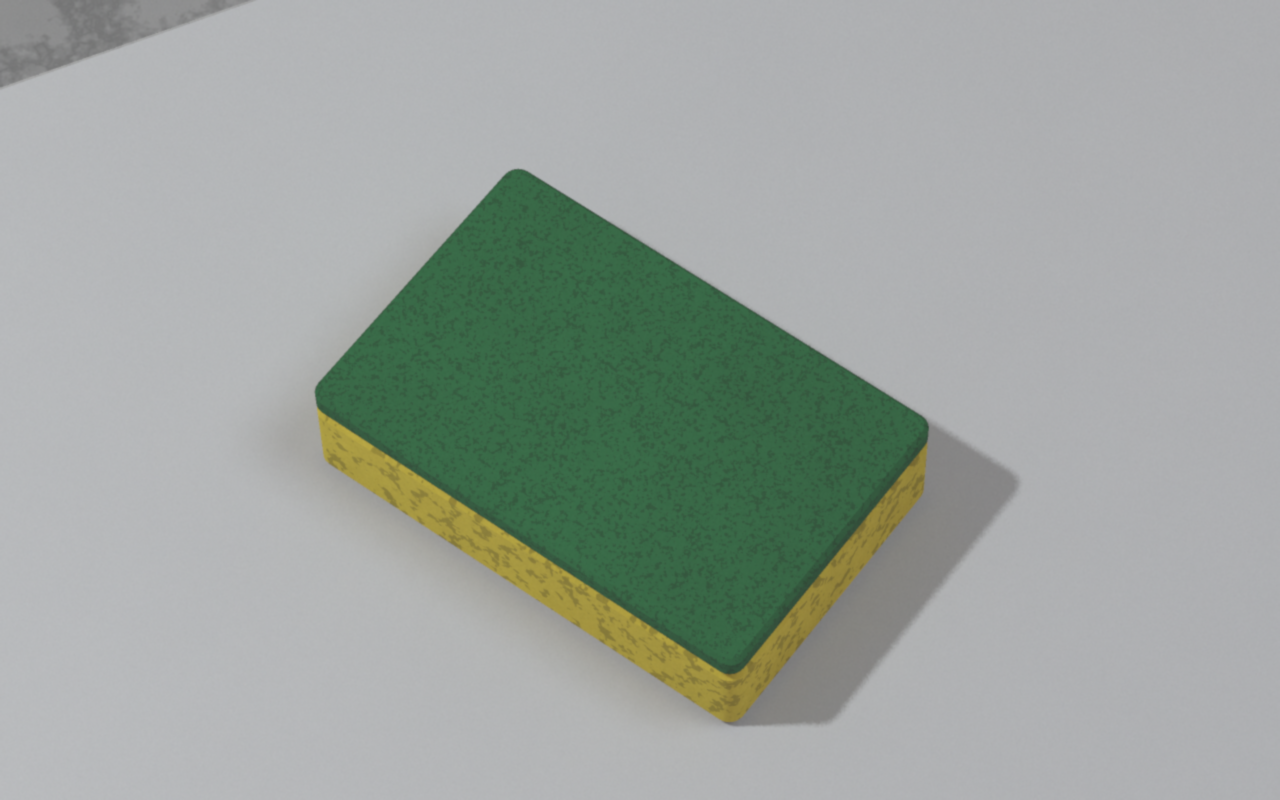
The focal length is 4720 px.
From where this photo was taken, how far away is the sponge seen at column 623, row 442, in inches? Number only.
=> 39.0
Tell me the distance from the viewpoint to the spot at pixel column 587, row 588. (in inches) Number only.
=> 38.6
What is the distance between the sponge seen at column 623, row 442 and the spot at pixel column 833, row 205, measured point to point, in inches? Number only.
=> 3.7
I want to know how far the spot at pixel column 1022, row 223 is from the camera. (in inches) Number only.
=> 41.4
